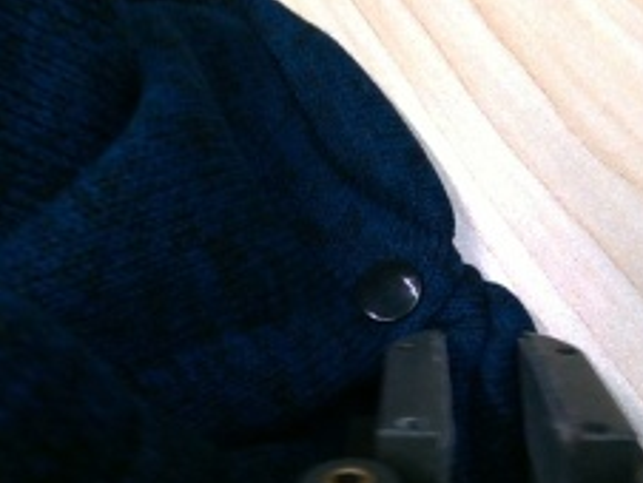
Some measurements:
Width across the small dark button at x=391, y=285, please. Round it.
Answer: 1cm
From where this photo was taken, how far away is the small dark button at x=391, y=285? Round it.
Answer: 10cm
